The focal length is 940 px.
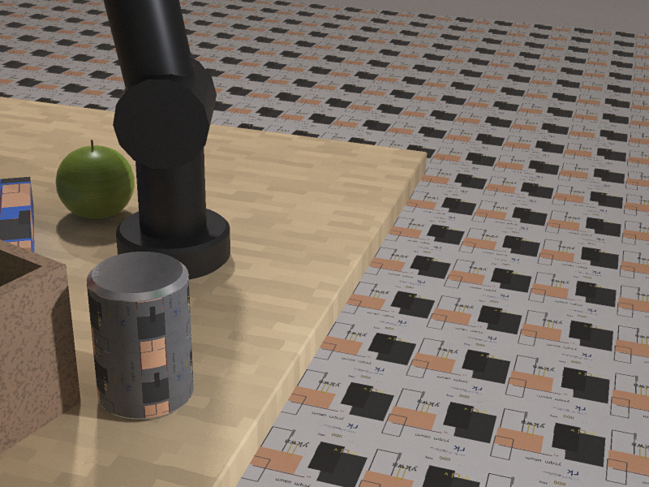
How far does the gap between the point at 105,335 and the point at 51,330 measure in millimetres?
40

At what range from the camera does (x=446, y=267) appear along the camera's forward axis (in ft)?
7.830

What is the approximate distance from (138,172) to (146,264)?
21.7cm

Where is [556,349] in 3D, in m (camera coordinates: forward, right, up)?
(2.048, 0.505, -0.231)

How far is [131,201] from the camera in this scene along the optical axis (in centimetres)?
108.0

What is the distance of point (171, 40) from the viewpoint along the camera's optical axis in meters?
0.836

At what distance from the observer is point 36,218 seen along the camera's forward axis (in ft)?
3.384

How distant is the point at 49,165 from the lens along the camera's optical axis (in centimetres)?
117.3

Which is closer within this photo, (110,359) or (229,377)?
(110,359)

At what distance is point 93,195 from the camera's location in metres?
0.991

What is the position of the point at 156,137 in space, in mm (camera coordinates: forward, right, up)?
(851, -152, 96)

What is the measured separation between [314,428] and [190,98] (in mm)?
1058

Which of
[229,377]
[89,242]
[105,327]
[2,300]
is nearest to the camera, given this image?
[2,300]

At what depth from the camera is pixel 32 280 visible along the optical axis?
655 mm

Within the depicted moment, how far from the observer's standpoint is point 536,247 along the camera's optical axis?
250.6 centimetres

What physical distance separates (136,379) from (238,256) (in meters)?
0.289

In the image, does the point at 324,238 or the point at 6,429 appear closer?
the point at 6,429

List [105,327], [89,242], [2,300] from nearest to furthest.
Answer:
1. [2,300]
2. [105,327]
3. [89,242]

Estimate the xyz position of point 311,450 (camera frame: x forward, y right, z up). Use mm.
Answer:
(1717, -24, -378)

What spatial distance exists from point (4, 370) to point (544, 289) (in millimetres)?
1809

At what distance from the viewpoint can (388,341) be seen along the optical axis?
2.061 m

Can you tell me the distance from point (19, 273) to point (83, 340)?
13.2 cm

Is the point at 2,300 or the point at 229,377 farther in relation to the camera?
the point at 229,377
